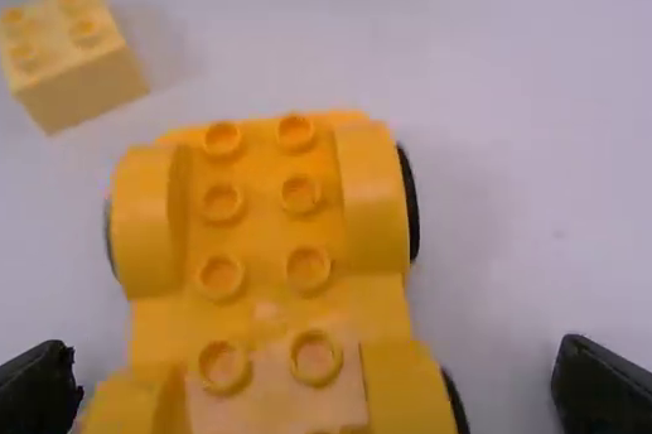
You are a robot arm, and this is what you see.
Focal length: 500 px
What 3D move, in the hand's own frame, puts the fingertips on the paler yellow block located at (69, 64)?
left by 0.068 m, up by 0.043 m, forward by 0.067 m
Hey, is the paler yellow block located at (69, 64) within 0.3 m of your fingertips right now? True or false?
true
